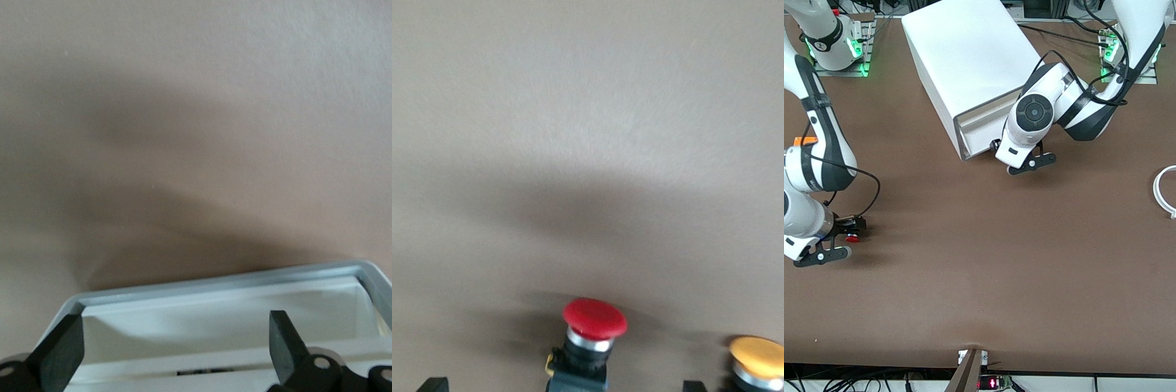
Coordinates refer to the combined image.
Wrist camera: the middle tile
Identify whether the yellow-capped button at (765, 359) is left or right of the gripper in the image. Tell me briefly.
Hmm, right.
